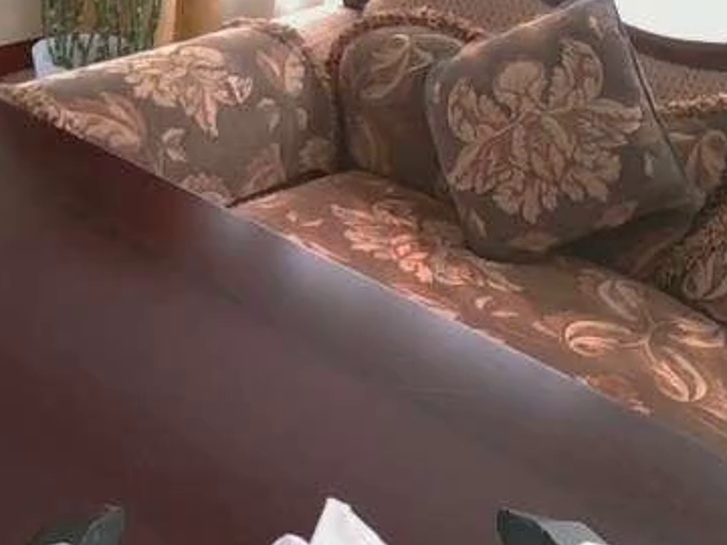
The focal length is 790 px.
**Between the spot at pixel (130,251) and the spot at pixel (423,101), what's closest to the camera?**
the spot at pixel (130,251)

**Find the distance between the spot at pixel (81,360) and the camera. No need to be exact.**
347 mm.

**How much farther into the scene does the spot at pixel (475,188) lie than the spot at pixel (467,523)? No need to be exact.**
Around 973 mm deeper.

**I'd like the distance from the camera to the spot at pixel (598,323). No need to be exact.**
Looks like 1200 mm.

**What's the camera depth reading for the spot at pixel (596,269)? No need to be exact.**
Roughly 1331 mm.

